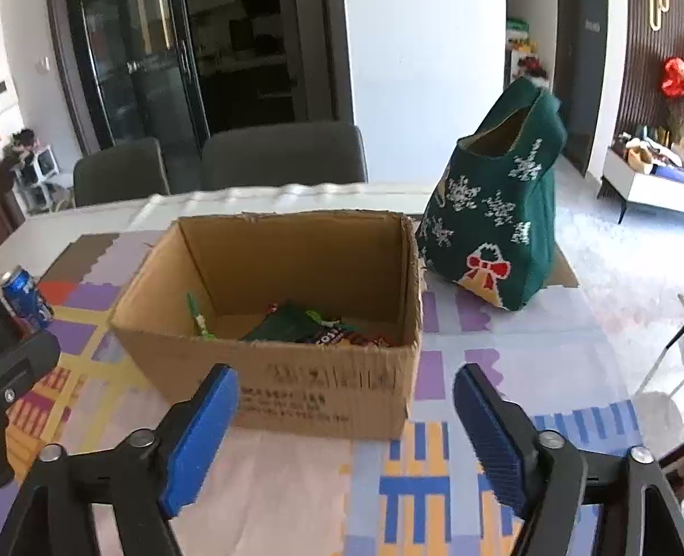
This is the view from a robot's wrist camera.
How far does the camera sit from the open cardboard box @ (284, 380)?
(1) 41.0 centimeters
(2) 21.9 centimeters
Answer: 2
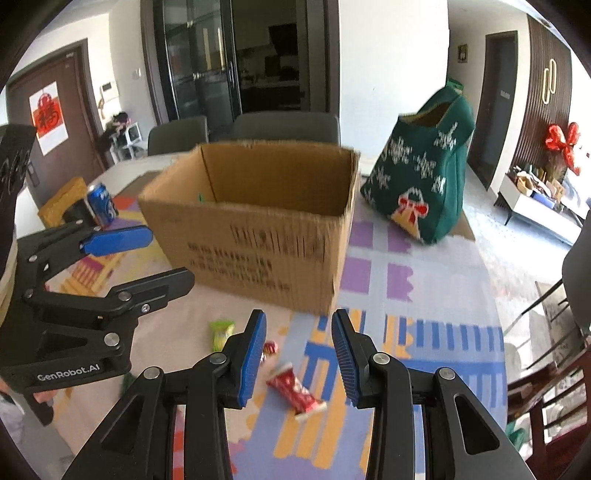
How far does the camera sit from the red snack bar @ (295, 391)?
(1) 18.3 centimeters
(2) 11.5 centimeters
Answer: 1
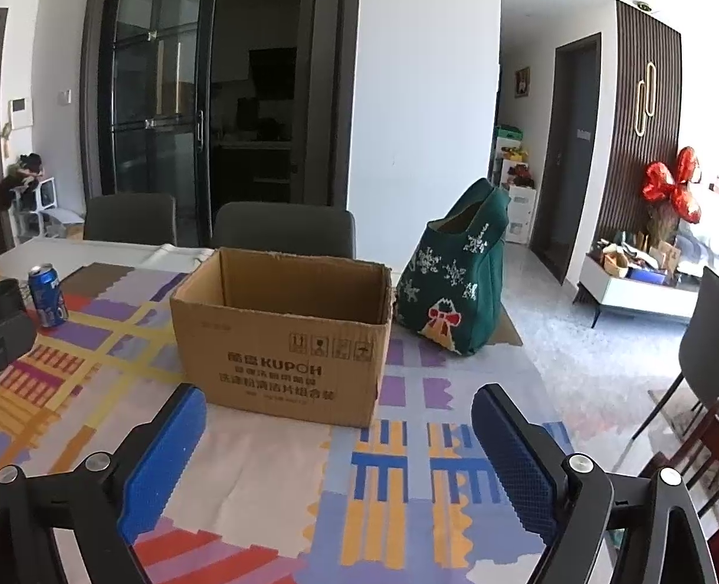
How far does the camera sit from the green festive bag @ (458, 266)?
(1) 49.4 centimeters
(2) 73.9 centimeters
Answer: 1
